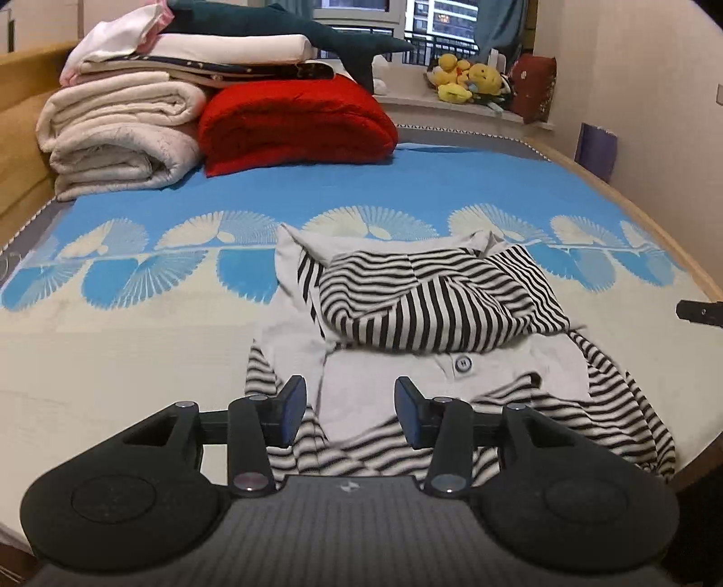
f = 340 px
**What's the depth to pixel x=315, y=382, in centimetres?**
37.4

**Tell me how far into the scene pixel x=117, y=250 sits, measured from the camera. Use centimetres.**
58.1

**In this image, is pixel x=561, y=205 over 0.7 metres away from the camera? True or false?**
true

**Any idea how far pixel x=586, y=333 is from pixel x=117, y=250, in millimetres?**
882

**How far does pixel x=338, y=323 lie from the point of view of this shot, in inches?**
16.0

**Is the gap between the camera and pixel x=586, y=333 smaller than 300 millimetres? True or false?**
false

